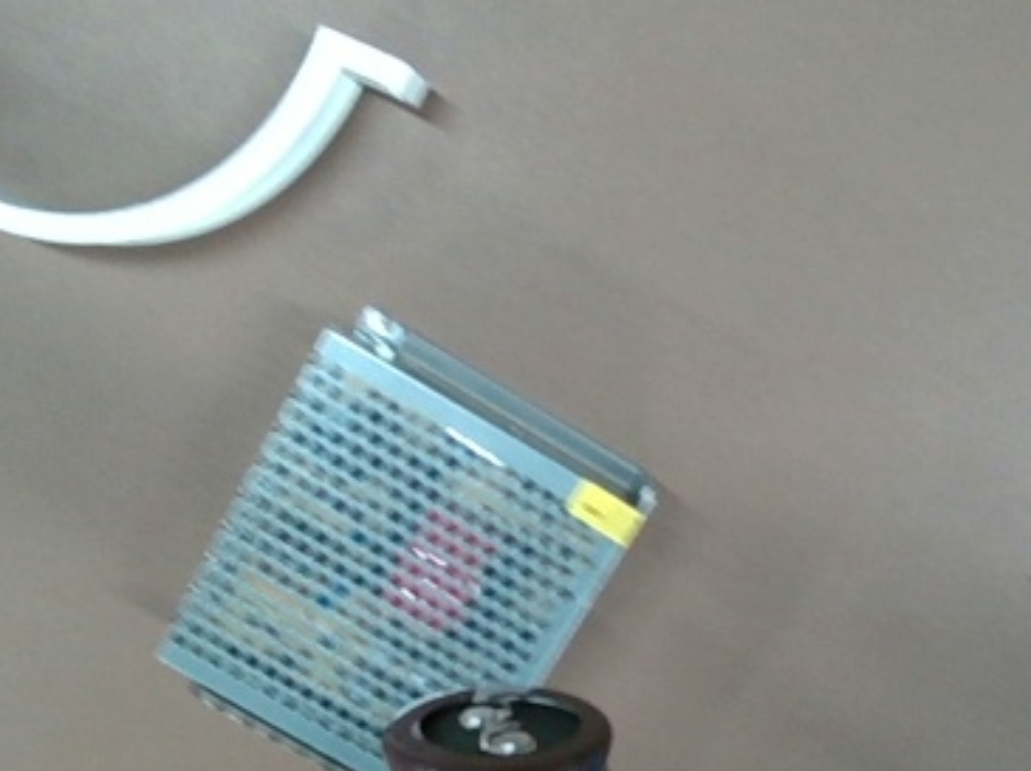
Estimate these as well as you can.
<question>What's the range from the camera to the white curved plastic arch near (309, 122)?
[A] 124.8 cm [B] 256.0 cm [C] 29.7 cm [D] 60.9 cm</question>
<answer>C</answer>
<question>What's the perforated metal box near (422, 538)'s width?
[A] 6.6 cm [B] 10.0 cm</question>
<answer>B</answer>
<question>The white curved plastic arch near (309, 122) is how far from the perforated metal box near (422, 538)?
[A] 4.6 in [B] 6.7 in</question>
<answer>A</answer>
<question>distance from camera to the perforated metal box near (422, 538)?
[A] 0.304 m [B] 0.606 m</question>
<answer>A</answer>
